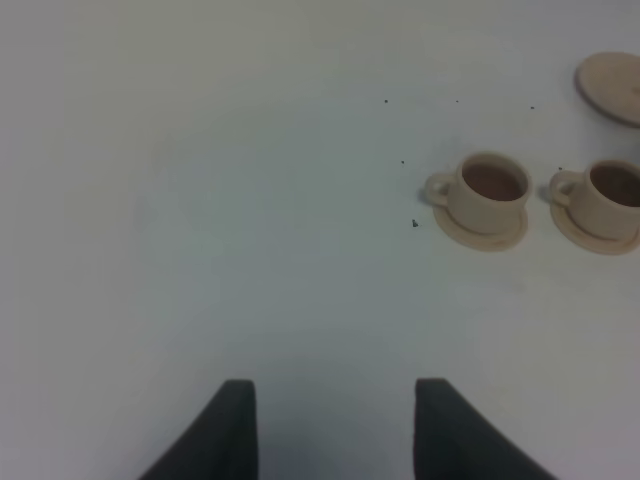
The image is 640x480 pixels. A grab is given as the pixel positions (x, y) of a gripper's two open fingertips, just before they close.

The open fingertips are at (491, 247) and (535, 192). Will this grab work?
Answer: Yes

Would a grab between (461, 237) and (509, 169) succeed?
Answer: Yes

